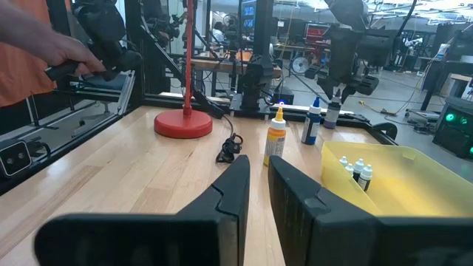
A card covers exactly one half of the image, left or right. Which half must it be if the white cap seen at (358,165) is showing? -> left
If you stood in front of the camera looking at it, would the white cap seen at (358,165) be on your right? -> no
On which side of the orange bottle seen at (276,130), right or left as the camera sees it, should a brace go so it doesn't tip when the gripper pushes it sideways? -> right
